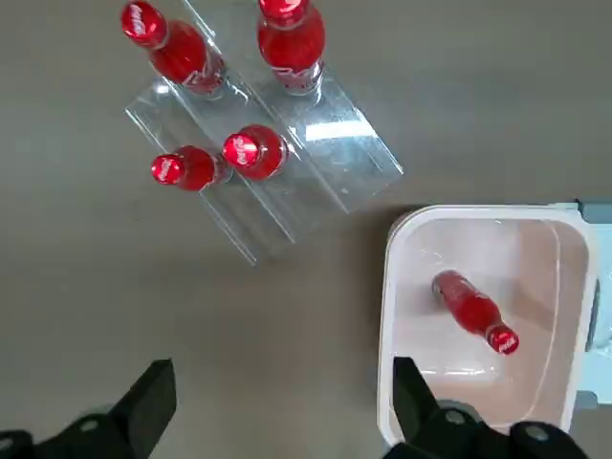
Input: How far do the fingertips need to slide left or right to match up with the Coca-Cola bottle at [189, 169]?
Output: left 10.6 centimetres
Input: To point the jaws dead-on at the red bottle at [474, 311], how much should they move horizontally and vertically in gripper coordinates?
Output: right 21.2 centimetres, down 7.7 centimetres
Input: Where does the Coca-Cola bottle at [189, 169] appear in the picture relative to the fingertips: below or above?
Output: above
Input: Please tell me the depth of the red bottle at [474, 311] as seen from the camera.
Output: 45.0 centimetres
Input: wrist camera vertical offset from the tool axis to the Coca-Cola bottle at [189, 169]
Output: up 9.0 centimetres
